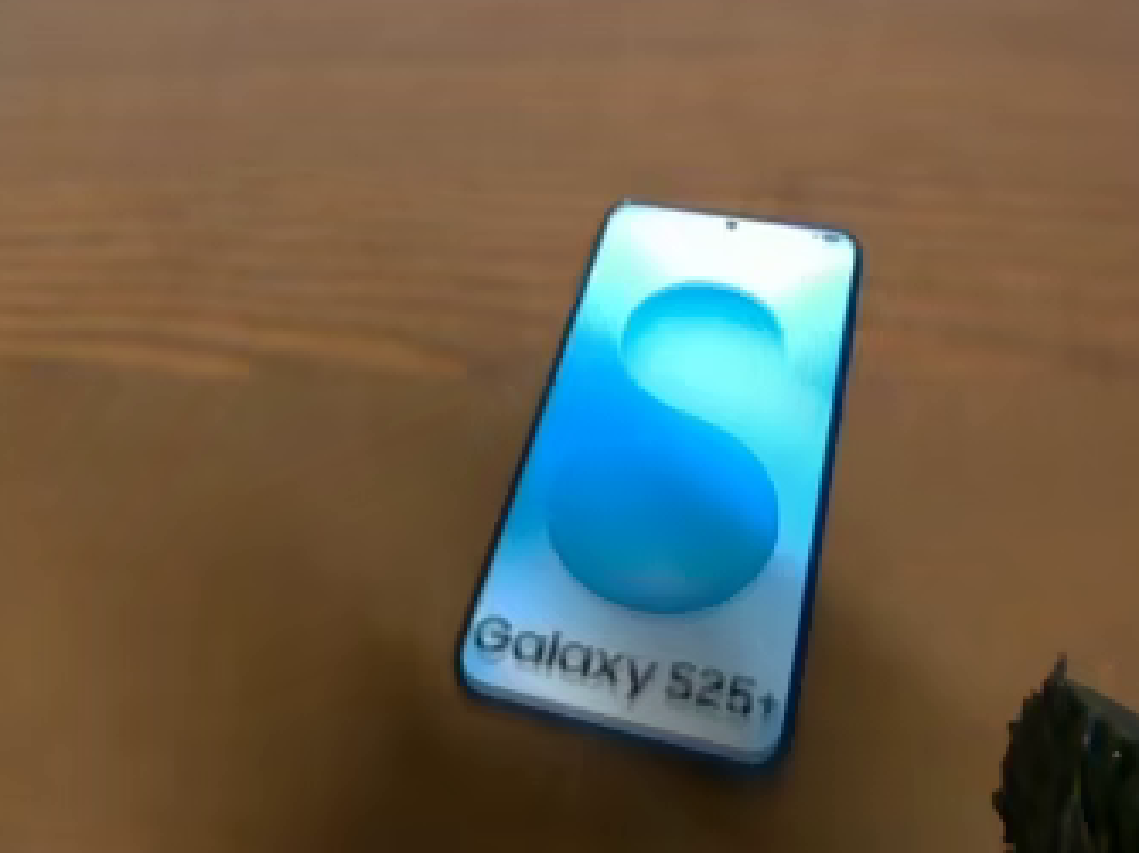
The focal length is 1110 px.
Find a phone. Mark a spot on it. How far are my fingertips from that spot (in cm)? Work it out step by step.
Where the fingertips would meet: at (465, 738), depth ≈ 9.5 cm
Phone: at (639, 615), depth ≈ 25.0 cm
Forward = object depth − fingertip depth = 25.0 − 9.5 = 15.5 cm
Right of the fingertips ≈ 3.8 cm
Down from the fingertips ≈ 2.7 cm
Straight-line distance = √(forward² + right² + down²) = √(15.5² + 3.8² + 2.7²) = 16.2 cm
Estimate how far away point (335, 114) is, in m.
0.386
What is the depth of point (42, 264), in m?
0.352
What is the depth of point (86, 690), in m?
0.260
